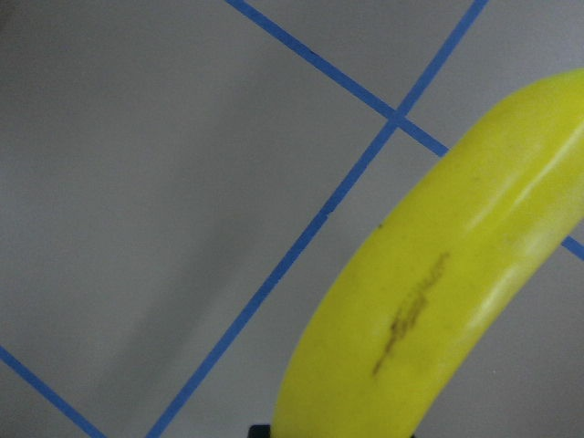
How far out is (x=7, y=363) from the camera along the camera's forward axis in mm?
400

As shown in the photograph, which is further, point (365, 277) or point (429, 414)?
point (429, 414)

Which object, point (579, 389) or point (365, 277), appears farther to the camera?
point (579, 389)

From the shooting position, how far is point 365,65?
0.371 meters

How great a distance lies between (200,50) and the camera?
0.386m

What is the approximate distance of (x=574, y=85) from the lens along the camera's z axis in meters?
0.108

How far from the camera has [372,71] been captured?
370mm

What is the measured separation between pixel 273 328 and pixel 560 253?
25.4cm

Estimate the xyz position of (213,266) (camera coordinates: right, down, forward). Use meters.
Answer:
(-0.071, 0.045, 0.382)

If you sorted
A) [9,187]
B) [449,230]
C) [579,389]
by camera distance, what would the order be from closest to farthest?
1. [449,230]
2. [579,389]
3. [9,187]

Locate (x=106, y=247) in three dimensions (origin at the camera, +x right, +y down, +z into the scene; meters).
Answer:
(-0.173, 0.028, 0.392)

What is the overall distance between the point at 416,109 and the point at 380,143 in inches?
1.68

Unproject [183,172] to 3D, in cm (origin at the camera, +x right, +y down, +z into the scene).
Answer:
(-9.9, -4.1, 38.6)

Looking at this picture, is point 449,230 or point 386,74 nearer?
point 449,230

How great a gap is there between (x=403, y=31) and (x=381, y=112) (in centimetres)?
7.4

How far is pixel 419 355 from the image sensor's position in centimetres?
10.0

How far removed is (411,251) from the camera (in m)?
0.103

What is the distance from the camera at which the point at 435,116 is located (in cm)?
36.5

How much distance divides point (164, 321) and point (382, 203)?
8.85 inches

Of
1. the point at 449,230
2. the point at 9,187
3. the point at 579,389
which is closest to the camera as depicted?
the point at 449,230

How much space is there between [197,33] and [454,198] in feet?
1.152

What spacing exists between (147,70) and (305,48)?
148 millimetres

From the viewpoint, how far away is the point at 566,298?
1.156 feet
